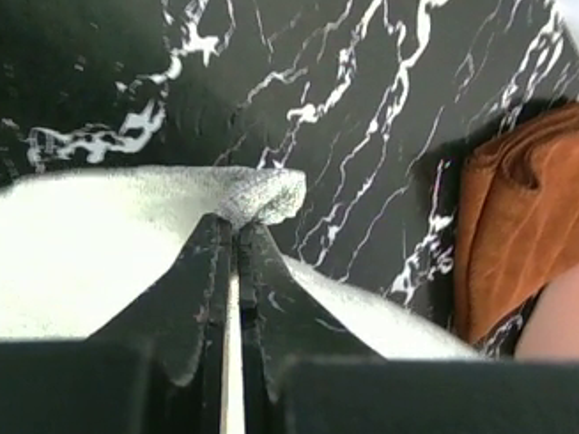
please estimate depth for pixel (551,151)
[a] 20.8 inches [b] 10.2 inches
[a] 20.8 inches
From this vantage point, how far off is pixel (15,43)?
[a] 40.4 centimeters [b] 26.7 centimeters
[b] 26.7 centimeters
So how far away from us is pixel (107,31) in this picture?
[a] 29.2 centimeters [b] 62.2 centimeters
[a] 29.2 centimeters
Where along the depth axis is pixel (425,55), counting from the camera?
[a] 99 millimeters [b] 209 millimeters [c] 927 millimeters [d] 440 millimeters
[d] 440 millimeters
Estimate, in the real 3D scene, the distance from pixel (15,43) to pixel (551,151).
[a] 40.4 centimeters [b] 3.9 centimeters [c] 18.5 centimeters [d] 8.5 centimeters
[a] 40.4 centimeters
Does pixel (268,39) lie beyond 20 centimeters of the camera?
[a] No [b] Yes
[b] Yes
